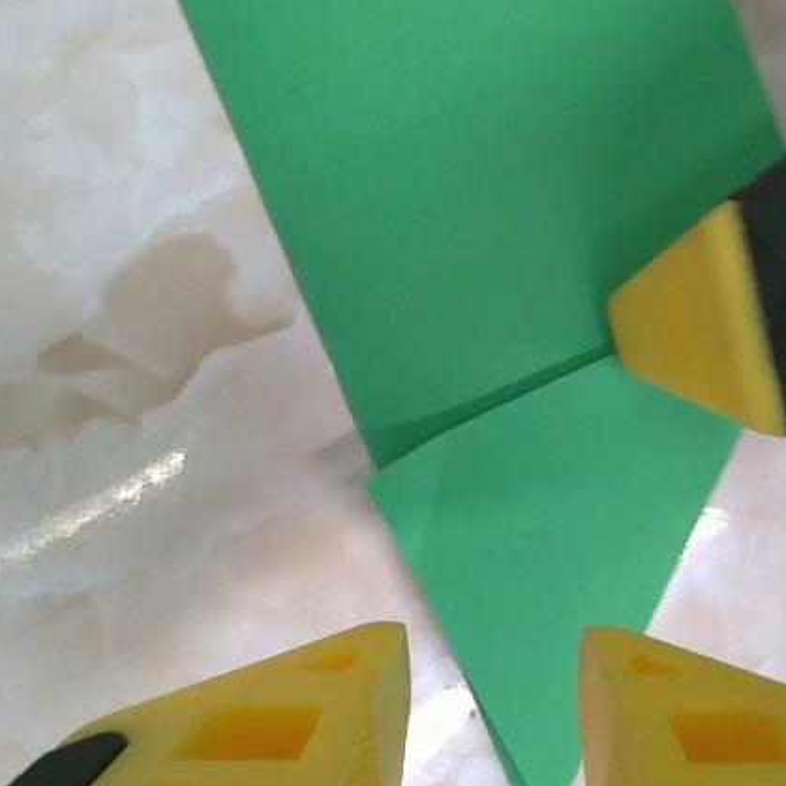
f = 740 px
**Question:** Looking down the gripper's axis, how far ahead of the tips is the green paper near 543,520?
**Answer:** 0.064 m

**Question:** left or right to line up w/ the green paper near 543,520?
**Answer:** Right

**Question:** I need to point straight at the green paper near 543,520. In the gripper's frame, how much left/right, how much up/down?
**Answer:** Right: 0.010 m and down: 0.025 m

